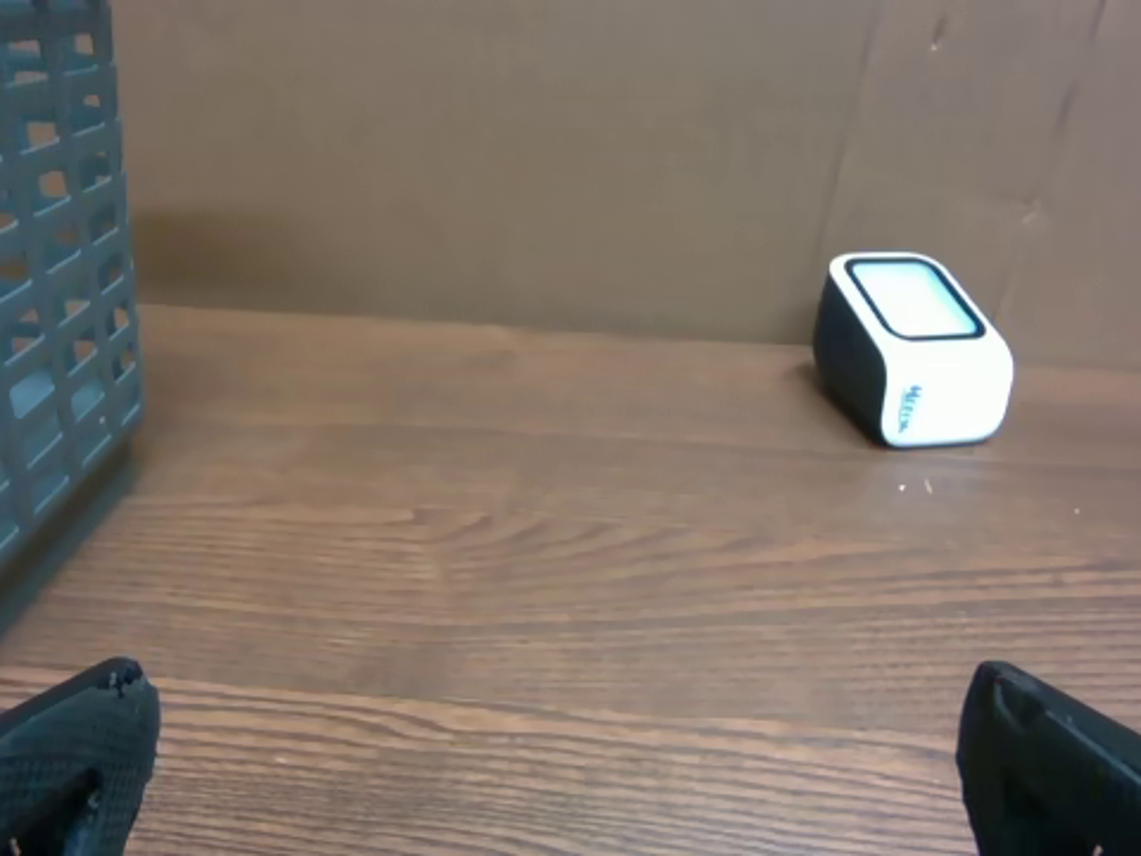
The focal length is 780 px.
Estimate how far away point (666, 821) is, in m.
0.26
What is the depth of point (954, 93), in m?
0.52
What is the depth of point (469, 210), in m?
0.59
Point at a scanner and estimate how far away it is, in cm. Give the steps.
Position in the image: (916, 350)
Endpoints: (814, 350), (1009, 350)
Apparent size = 1009 - 814 = 195 px
Physical size ≈ 12.0 cm
Distance from the camera = focal length × physical size / apparent size = 780 × 12.0 / 195 = 48.0 cm
